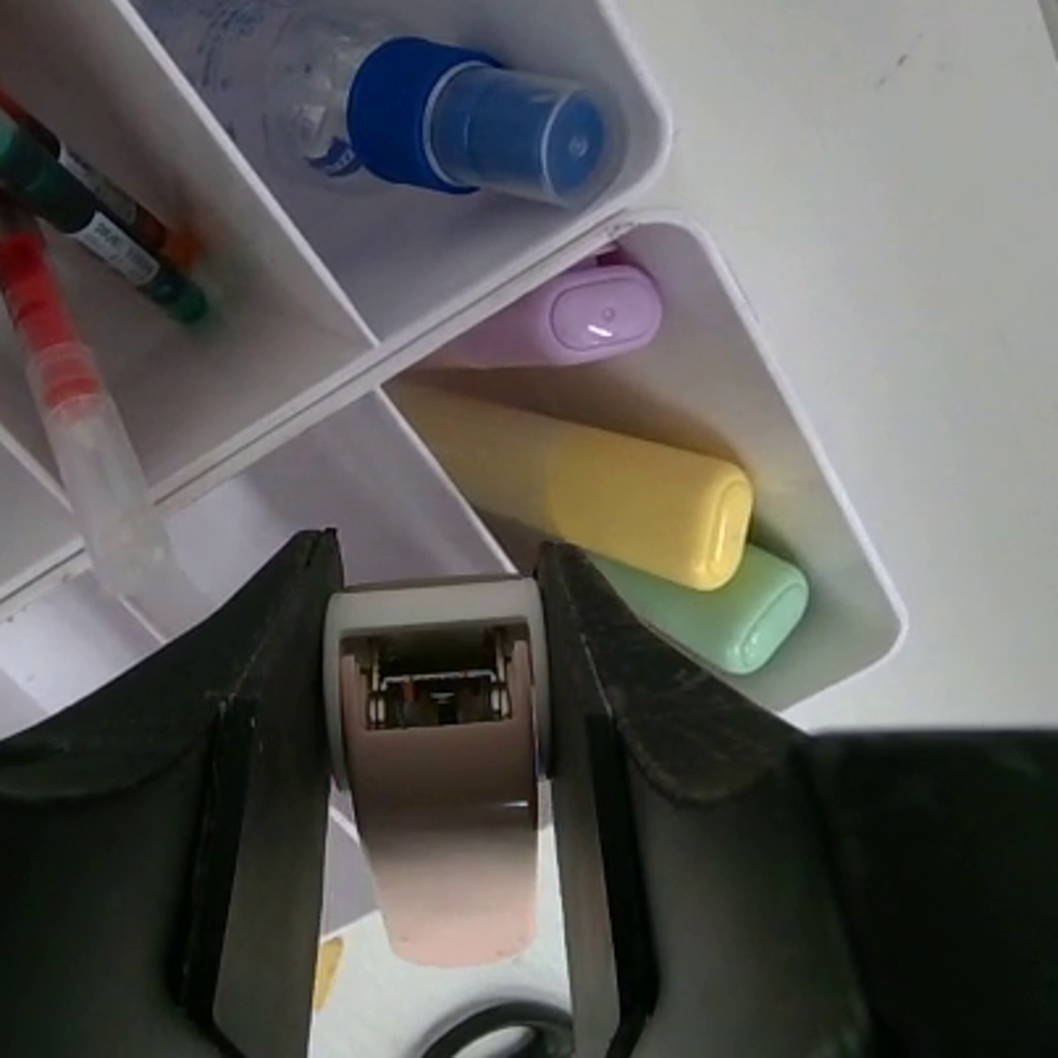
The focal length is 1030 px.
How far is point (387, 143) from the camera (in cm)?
15.8
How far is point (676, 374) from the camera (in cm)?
17.4
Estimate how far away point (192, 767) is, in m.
0.076
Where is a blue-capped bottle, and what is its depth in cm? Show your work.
Location: (326, 93)
Opposite edges: (359, 182), (392, 22)
Size in pixels = √((392 - 359)² + (182 - 22)²) = 163 px
Real size ≈ 2.5 cm
Depth = focal length · real size / size in pixels = 1030 · 2.5 / 163 = 15.8 cm
